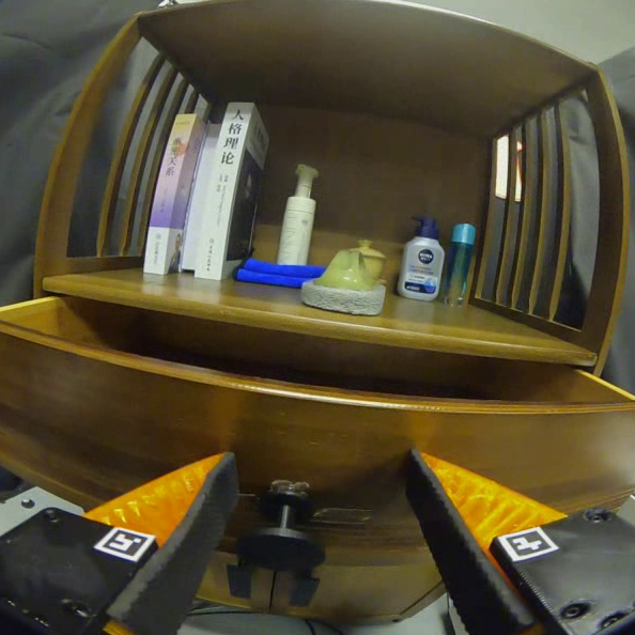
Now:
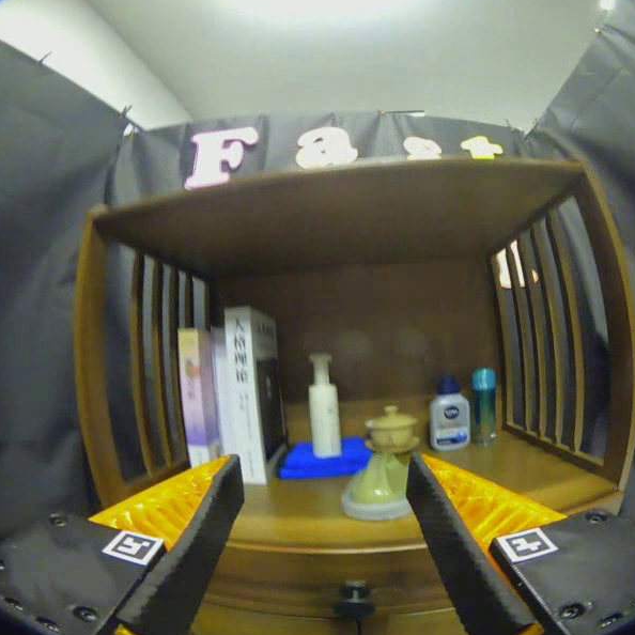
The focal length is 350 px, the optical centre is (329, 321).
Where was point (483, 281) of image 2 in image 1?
[481, 159]
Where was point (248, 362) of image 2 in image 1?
[237, 149]
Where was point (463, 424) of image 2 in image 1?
[434, 274]
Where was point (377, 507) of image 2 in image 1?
[342, 292]
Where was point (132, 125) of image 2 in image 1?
[169, 0]
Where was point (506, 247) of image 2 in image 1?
[510, 132]
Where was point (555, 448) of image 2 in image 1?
[526, 316]
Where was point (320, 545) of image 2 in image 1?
[266, 313]
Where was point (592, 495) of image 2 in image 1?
[566, 354]
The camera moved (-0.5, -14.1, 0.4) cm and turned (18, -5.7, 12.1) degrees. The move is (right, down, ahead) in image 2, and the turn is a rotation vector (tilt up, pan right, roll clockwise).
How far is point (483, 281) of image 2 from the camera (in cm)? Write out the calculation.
Same point in image 1: (481, 159)
Lens distortion: too large to triangulate
Depth by eye ≈ 61.1 cm
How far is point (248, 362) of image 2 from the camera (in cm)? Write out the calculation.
Same point in image 1: (237, 149)
Lens distortion: too large to triangulate
Depth by eye ≈ 41.8 cm
